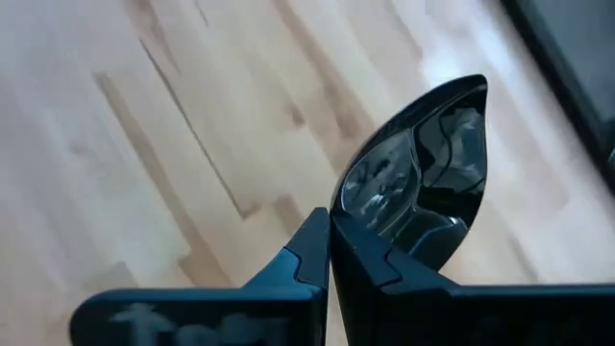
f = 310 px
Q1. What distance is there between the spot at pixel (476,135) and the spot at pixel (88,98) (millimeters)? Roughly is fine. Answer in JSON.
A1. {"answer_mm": 261}

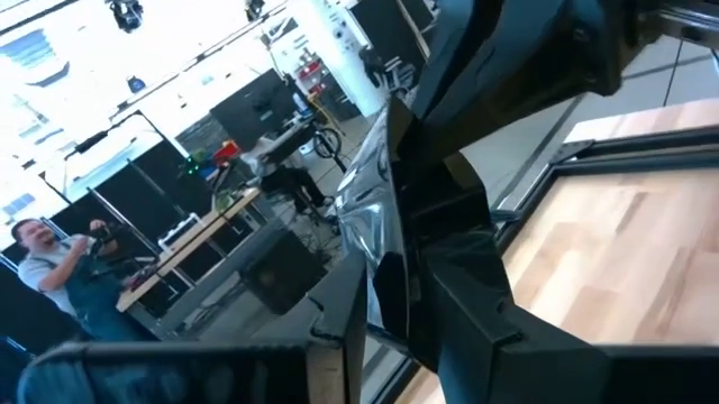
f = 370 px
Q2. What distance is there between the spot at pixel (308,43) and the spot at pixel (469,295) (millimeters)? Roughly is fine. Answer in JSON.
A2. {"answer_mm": 5759}

